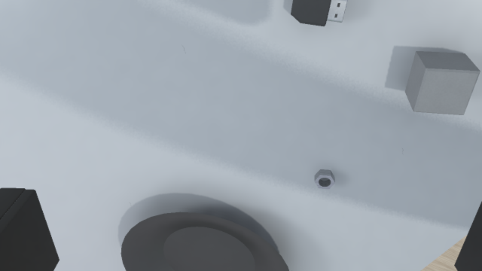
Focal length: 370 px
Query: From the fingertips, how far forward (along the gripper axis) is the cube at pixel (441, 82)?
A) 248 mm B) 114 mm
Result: B
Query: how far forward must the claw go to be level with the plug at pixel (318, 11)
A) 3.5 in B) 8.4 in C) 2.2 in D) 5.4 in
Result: D
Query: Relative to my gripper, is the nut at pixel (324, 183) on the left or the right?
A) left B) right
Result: B
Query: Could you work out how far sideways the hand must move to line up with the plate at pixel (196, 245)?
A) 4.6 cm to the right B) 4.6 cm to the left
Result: B
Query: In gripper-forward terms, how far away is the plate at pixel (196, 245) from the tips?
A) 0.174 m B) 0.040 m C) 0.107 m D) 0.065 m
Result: A
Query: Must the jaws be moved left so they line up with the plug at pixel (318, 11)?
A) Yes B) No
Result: B
